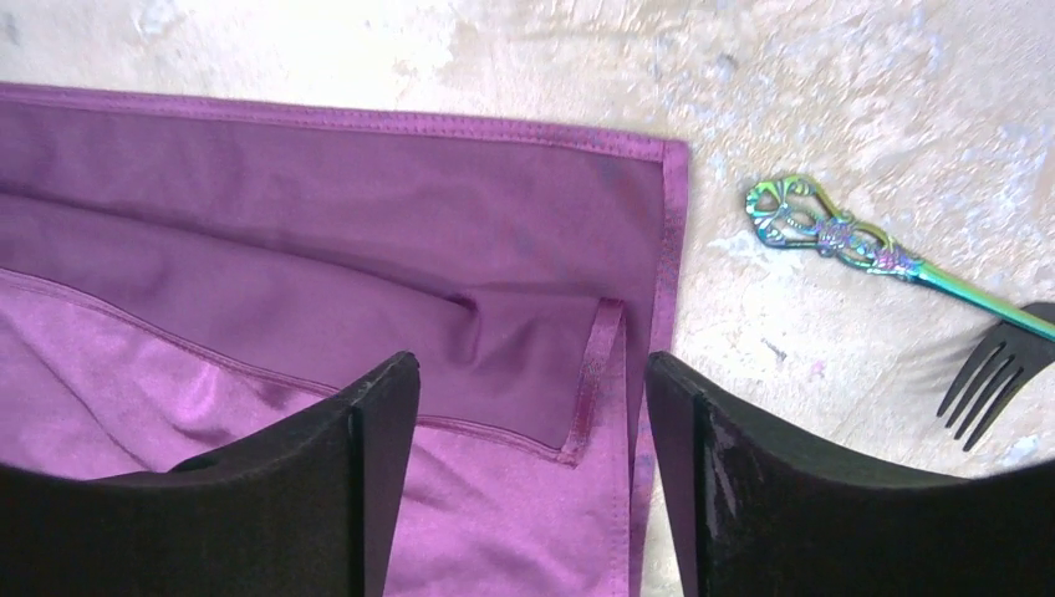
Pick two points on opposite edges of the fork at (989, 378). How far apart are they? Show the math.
Physical size: about 2.2 cm
Edges: (967, 358), (1011, 399)
Apparent size = sqrt((1011 - 967)^2 + (399 - 358)^2) = 60 px
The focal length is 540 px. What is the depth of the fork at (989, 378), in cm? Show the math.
Distance = focal length * physical size / apparent size = 540 * 2.2 / 60 = 19.8 cm
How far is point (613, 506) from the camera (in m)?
0.231
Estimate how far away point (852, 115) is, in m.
0.177
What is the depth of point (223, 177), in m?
0.210
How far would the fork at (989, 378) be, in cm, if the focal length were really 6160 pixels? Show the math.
Distance = focal length * physical size / apparent size = 6160 * 2.2 / 60 = 225.9 cm
